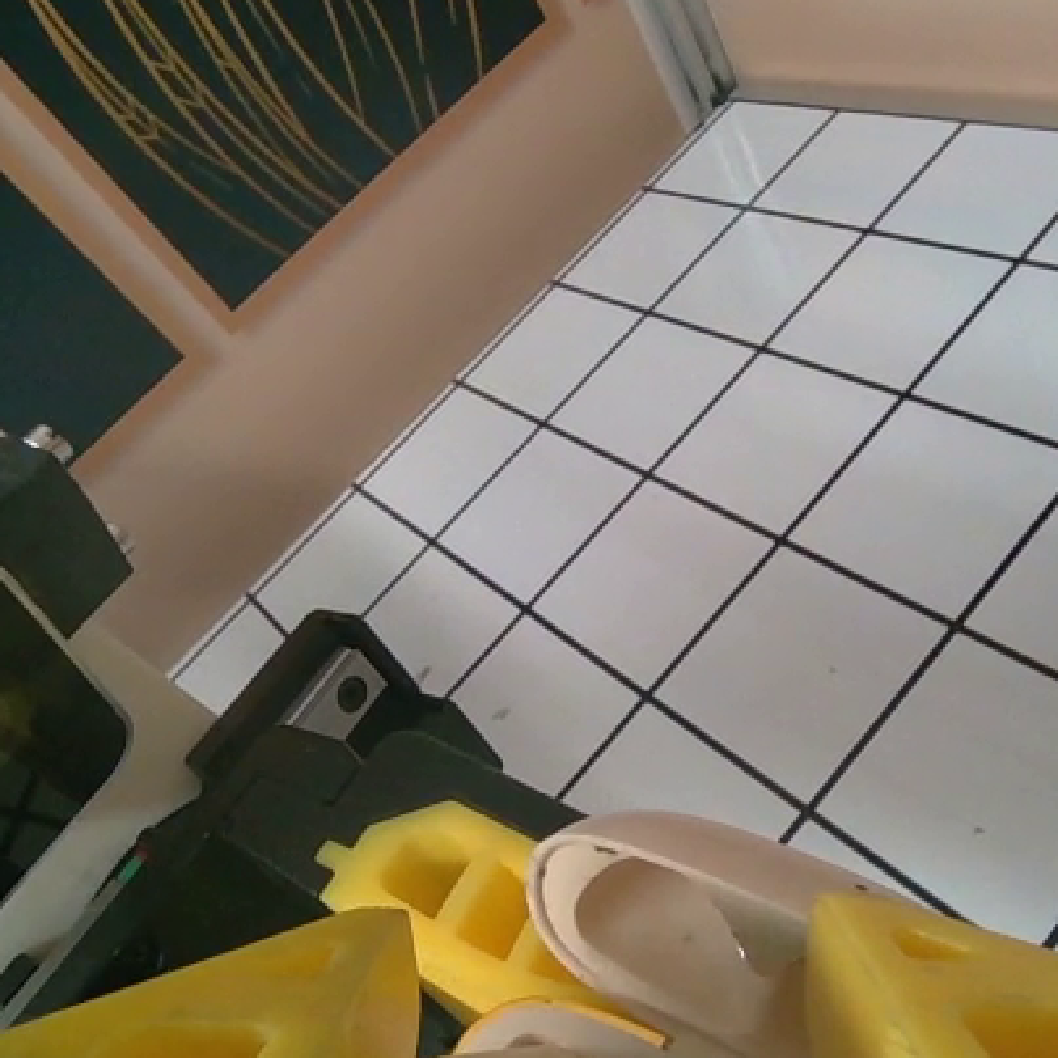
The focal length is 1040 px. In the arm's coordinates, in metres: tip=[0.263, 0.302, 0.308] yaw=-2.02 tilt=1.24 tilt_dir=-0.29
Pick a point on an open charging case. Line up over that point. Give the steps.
Open charging case: pixel (653, 941)
Going straight down, the gripper lands at: (668, 1006)
Offset right in the picture ≈ 0.000 m
Offset up in the picture ≈ 0.005 m
Picture right, in the arm's axes = (cos(yaw), sin(yaw)) = (cos(-2.02), sin(-2.02)) = (-0.434, -0.901)
Picture up, in the arm's axes = (-sin(yaw), cos(yaw)) = (0.901, -0.434)
Move = offset right * picture right + offset up * picture up = 0.000 * (-0.434, -0.901) + 0.005 * (0.901, -0.434) = (0.005, -0.002) m
New position = tip + move = (0.263, 0.302) + (0.005, -0.002) = (0.268, 0.300) m
Distance to move = sqrt(0.005^2 + (-0.002)^2) = 0.005 m
Lined up to begin with (within 0.02 m)? 0.005 < 0.02, so yes
